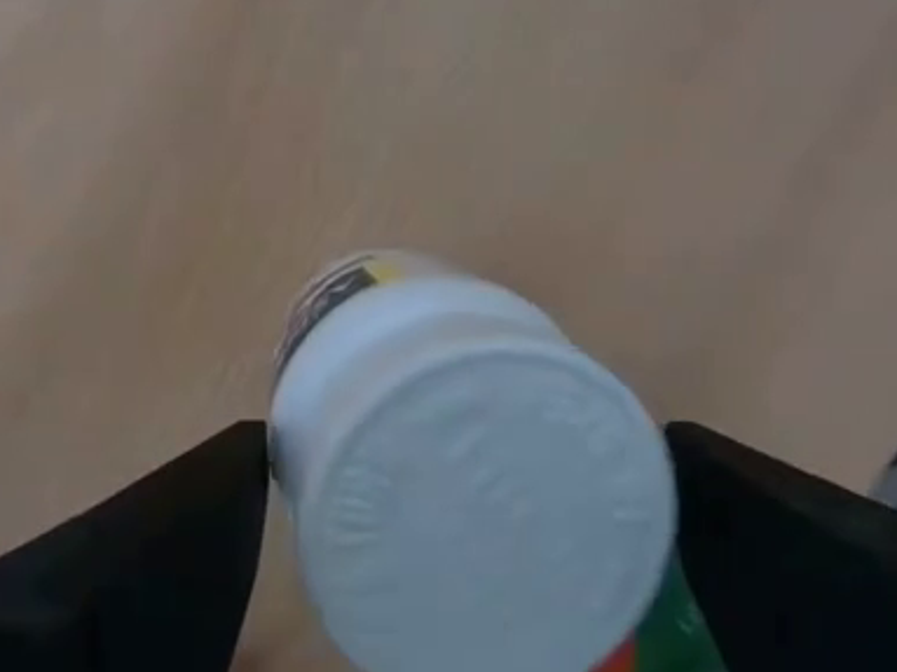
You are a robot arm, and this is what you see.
From the end effector fingertips to the white bottle it is 2.9 cm.
